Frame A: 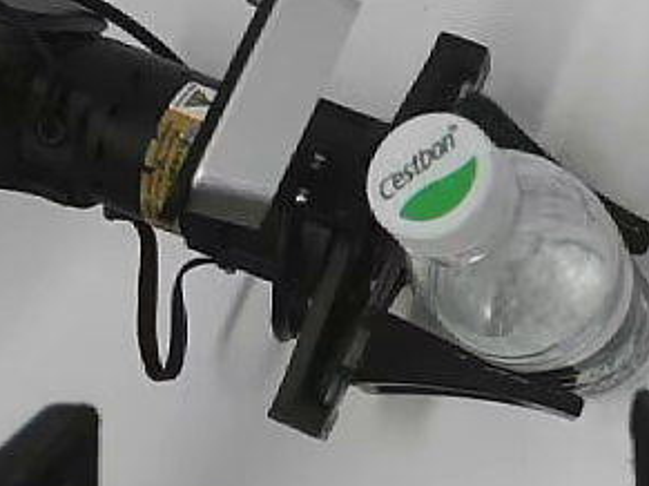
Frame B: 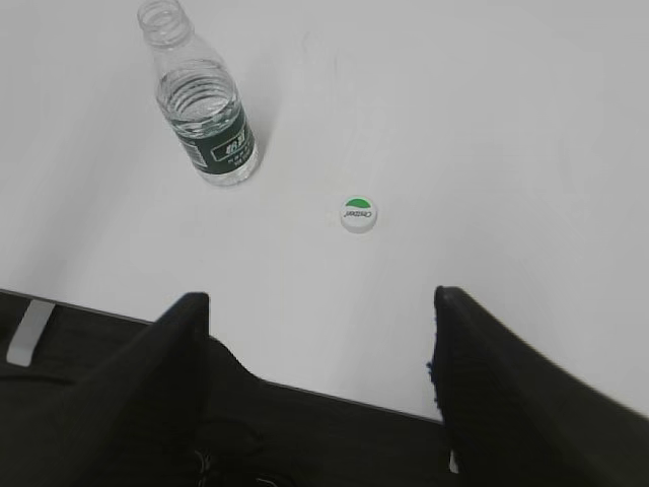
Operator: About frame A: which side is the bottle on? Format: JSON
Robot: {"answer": "right"}
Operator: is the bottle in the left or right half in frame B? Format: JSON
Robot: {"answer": "left"}
